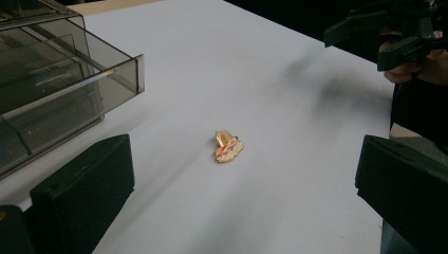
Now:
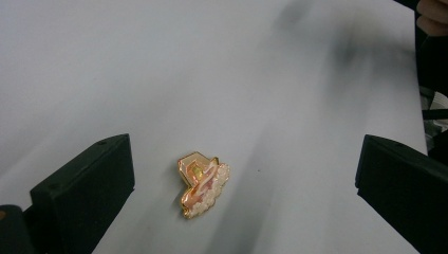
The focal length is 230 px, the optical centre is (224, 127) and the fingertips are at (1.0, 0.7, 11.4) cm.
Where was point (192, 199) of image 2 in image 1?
[222, 152]
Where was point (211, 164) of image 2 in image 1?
[233, 139]
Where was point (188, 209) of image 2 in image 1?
[219, 156]
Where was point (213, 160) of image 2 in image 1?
[235, 137]
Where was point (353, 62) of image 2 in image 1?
[337, 100]
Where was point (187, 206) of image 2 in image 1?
[218, 155]
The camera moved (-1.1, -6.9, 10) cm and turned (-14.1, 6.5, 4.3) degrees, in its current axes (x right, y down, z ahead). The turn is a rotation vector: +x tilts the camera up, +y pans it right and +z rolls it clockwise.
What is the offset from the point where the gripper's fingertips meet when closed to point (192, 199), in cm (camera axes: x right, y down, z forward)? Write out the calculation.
Same point in image 1: (222, 152)
Lens distortion: small
Corrected for the turn = (222, 152) rotated by (14.1, -6.5, -4.3) degrees = (195, 96)
Disparity in y = 96 - 199 = -103 px
Pixels from centre = 96 - 127 = -31 px
Depth = (focal length * move down - pixels from centre * move ahead) / disparity = (230 * (-6.9) - (-31) * 10) / (-103) = (-1587 - (-310)) / (-103) = -1277 / (-103) = 12.4 cm
Right of the camera = (x - centre x) * depth / focal length = (192 - 224) * 12.4 / 230 = -1.7 cm
Down from the camera = (y - centre y) * depth / focal length = (199 - 127) * 12.4 / 230 = 3.9 cm
Offset = (right, down, depth) - fingertips = (-1.7, 3.9, 12.4) - (1.0, 0.7, 11.4) = (-2.7, 3.2, 1.0) cm
Is that point where the fingertips would close? no
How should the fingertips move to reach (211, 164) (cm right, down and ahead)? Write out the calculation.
Same point in image 1: (233, 139)
Lens distortion: small
Corrected for the turn = (233, 139) rotated by (14.1, -6.5, -4.3) degrees = (205, 82)
Disparity in y = 82 - 164 = -82 px
Pixels from centre = 82 - 127 = -45 px
Depth = (focal length * move down - pixels from centre * move ahead) / disparity = (230 * (-6.9) - (-45) * 10) / (-82) = (-1587 - (-450)) / (-82) = -1137 / (-82) = 13.9 cm
Right of the camera = (x - centre x) * depth / focal length = (211 - 224) * 13.9 / 230 = -0.8 cm
Down from the camera = (y - centre y) * depth / focal length = (164 - 127) * 13.9 / 230 = 2.2 cm
Offset = (right, down, depth) - fingertips = (-0.8, 2.2, 13.9) - (1.0, 0.7, 11.4) = (-1.8, 1.5, 2.5) cm
Is that point where the fingertips would close? no
